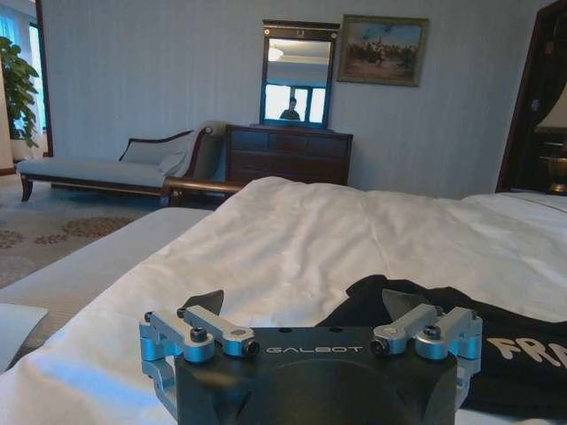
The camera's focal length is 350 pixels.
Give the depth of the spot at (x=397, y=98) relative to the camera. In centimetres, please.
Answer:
Depth: 349.9 cm.
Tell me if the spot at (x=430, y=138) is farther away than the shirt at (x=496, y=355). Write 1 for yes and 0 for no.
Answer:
1
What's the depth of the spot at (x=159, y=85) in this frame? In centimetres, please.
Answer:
About 367.7 cm from the camera.
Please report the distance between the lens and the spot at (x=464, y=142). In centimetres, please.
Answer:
Its depth is about 353.4 cm.
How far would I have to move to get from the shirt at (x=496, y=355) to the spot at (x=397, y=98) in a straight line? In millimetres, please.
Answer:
I'd say 3470 mm.
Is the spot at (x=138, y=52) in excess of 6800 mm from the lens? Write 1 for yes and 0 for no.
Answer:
0
